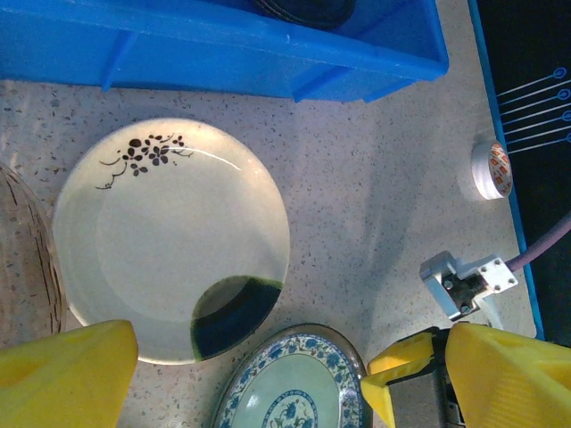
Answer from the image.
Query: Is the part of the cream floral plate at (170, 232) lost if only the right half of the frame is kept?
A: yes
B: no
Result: A
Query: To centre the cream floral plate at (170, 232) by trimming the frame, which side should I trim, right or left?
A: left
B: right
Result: B
